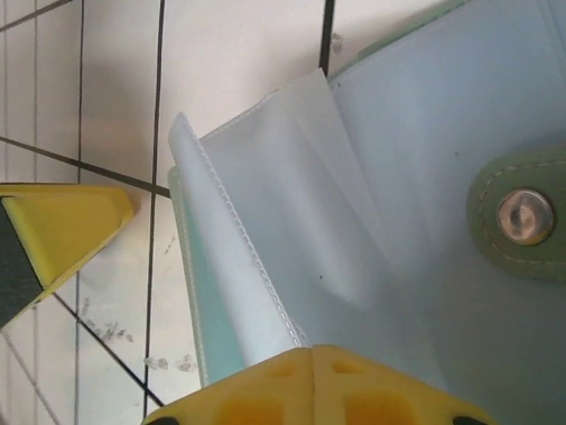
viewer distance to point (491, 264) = 9cm.
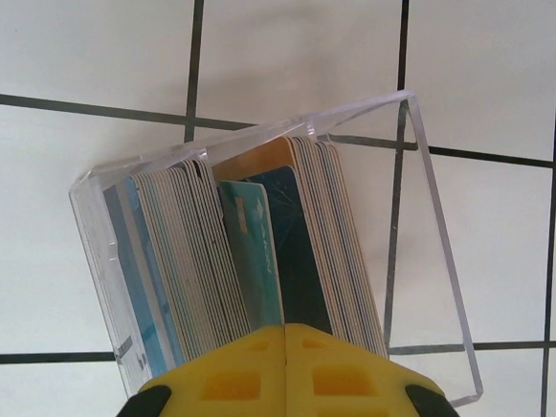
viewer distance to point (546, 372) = 21cm.
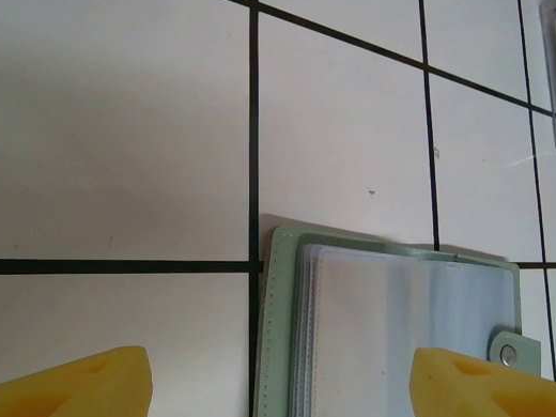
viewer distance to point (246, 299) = 15cm.
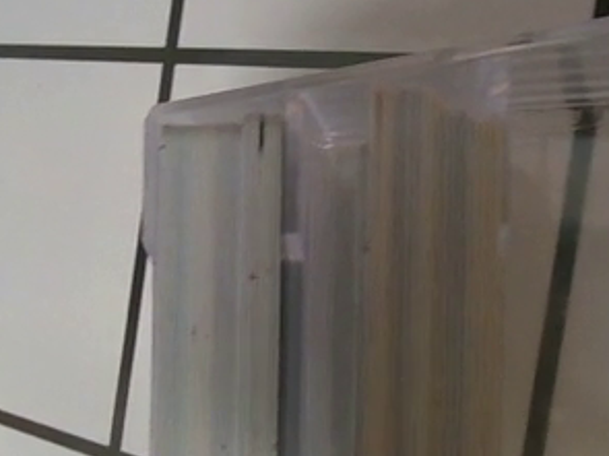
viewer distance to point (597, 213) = 15cm.
